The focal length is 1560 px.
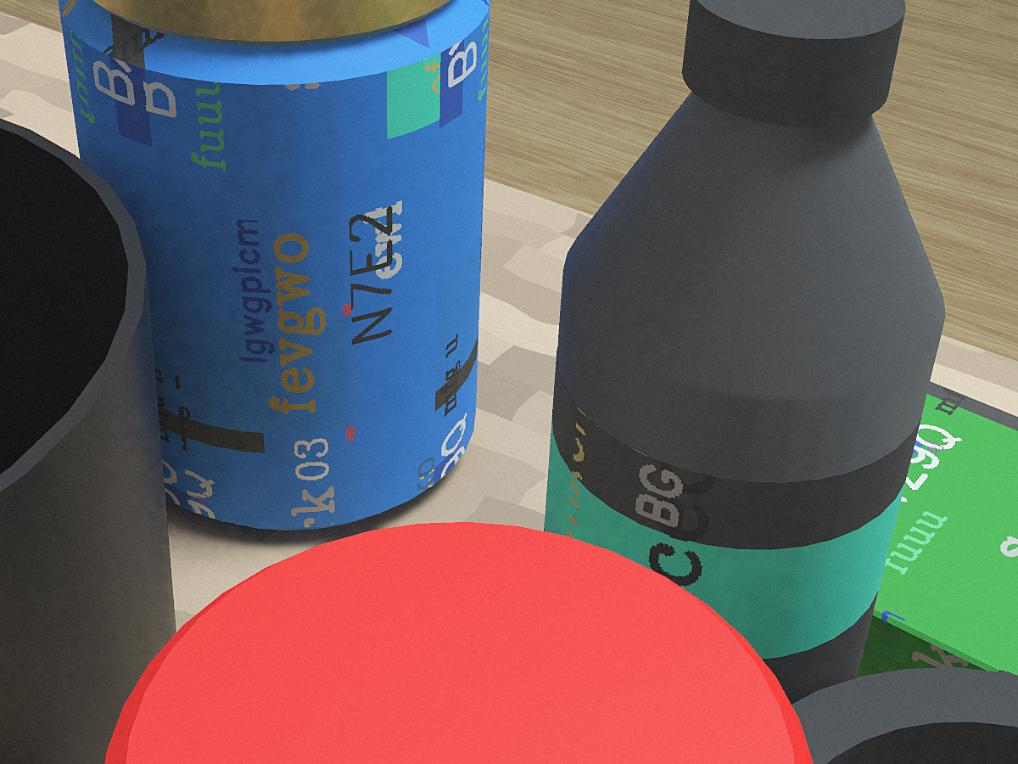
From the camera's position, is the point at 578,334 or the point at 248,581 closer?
the point at 248,581

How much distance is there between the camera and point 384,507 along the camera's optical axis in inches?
14.12

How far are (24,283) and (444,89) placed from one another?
10.1 centimetres

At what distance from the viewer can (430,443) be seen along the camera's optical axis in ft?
1.178

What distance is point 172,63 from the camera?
0.291 m

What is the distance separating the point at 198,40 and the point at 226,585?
122mm

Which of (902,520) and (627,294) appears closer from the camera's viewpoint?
(627,294)

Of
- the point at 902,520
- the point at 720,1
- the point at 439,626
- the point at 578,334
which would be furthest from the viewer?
the point at 902,520

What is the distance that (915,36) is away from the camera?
2.791m

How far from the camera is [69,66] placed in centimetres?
31.4

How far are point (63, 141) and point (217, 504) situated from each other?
0.205 metres

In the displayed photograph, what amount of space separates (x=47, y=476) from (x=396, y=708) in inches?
4.93

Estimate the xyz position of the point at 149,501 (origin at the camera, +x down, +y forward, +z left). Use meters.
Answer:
(0.021, 0.280, 0.064)

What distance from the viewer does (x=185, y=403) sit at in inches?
13.30

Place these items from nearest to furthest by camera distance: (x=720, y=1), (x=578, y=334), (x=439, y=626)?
(x=439, y=626), (x=720, y=1), (x=578, y=334)

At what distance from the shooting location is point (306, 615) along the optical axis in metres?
0.133

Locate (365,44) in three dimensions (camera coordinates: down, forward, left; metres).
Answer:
(-0.064, 0.294, 0.027)

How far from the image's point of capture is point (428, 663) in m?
0.129

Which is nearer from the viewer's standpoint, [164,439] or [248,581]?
[248,581]

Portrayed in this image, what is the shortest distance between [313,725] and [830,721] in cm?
15.4

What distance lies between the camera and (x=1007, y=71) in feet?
8.818

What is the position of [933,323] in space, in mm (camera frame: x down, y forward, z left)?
(-9, 238, -65)

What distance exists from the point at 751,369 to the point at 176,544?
0.177m
